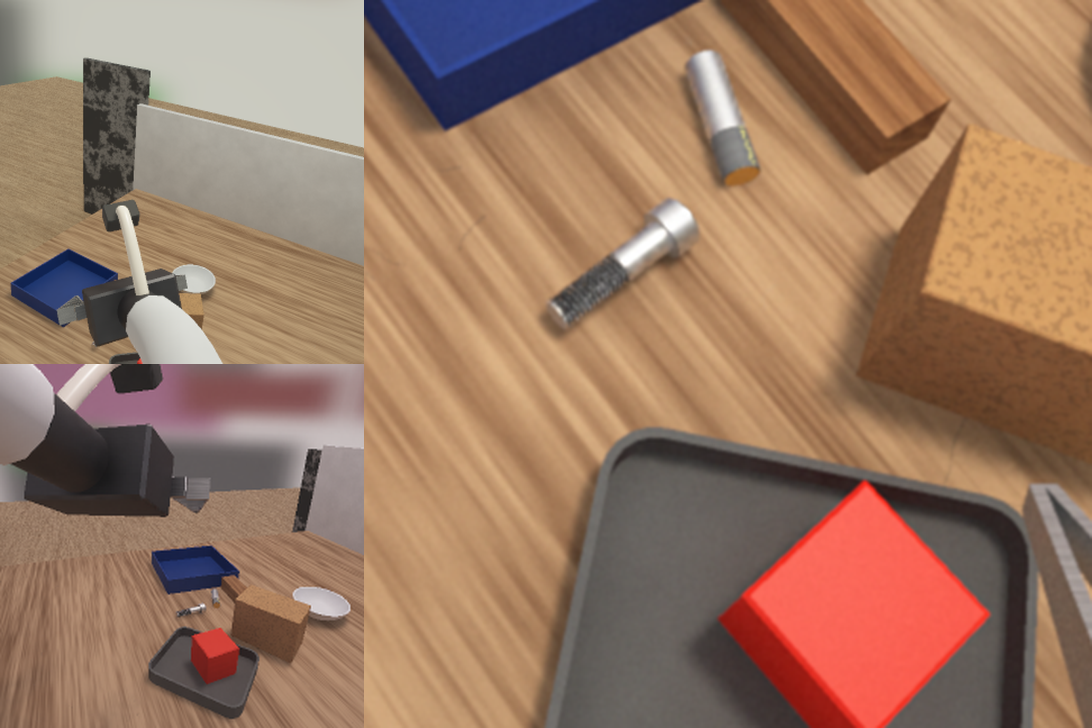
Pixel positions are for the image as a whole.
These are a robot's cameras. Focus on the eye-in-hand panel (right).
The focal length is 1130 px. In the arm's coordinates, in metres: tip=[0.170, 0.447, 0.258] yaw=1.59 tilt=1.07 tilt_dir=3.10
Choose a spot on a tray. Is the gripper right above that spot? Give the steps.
Tray: at (714, 543)
Going straight down, the gripper lands at: (547, 680)
Offset right in the image ≈ 0.050 m
Offset up in the image ≈ 0.040 m
Image right, in the arm's axes = (cos(yaw), sin(yaw)) = (cos(1.59), sin(1.59)) = (-0.019, 1.000)
Image up, in the arm's axes = (-sin(yaw), cos(yaw)) = (-1.000, -0.019)
Move = offset right * image right + offset up * image up = 0.050 * (-0.019, 1.000) + 0.040 * (-1.000, -0.019) = (-0.041, 0.049) m
Target = tip + move = (0.170, 0.447) + (-0.041, 0.049) = (0.129, 0.496) m
Length of the move = sqrt((-0.041)^2 + 0.049^2) = 0.064 m
Lined up (within 0.02 m)? 0.064 >= 0.02, so no
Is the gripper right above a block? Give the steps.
Block: at (852, 619)
Going straight down, the gripper lands at: (547, 680)
Offset right in the image ≈ 0.079 m
Offset up in the image ≈ 0.011 m
Image right, in the arm's axes = (cos(yaw), sin(yaw)) = (cos(1.59), sin(1.59)) = (-0.019, 1.000)
Image up, in the arm's axes = (-sin(yaw), cos(yaw)) = (-1.000, -0.019)
Move = offset right * image right + offset up * image up = 0.079 * (-0.019, 1.000) + 0.011 * (-1.000, -0.019) = (-0.013, 0.079) m
Target = tip + move = (0.170, 0.447) + (-0.013, 0.079) = (0.157, 0.526) m
Length of the move = sqrt((-0.013)^2 + 0.079^2) = 0.080 m
Lined up (within 0.02 m)? 0.080 >= 0.02, so no
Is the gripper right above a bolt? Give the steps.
Bolt: at (627, 261)
Going straight down, the gripper lands at: (547, 680)
Offset right in the image ≈ 0.020 m
Offset up in the image ≈ 0.130 m
Image right, in the arm's axes = (cos(yaw), sin(yaw)) = (cos(1.59), sin(1.59)) = (-0.019, 1.000)
Image up, in the arm's axes = (-sin(yaw), cos(yaw)) = (-1.000, -0.019)
Move = offset right * image right + offset up * image up = 0.020 * (-0.019, 1.000) + 0.130 * (-1.000, -0.019) = (-0.130, 0.018) m
Target = tip + move = (0.170, 0.447) + (-0.130, 0.018) = (0.040, 0.465) m
Length of the move = sqrt((-0.130)^2 + 0.018^2) = 0.131 m
Lined up (within 0.02 m)? 0.131 >= 0.02, so no
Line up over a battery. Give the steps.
Battery: at (722, 118)
Going straight down, the gripper lands at: (547, 680)
Offset right in the image ≈ 0.054 m
Offset up in the image ≈ 0.188 m
Image right, in the arm's axes = (cos(yaw), sin(yaw)) = (cos(1.59), sin(1.59)) = (-0.019, 1.000)
Image up, in the arm's axes = (-sin(yaw), cos(yaw)) = (-1.000, -0.019)
Move = offset right * image right + offset up * image up = 0.054 * (-0.019, 1.000) + 0.188 * (-1.000, -0.019) = (-0.189, 0.050) m
Target = tip + move = (0.170, 0.447) + (-0.189, 0.050) = (-0.019, 0.497) m
Length of the move = sqrt((-0.189)^2 + 0.050^2) = 0.196 m
Already lined up (within 0.02 m)? 0.196 >= 0.02, so no
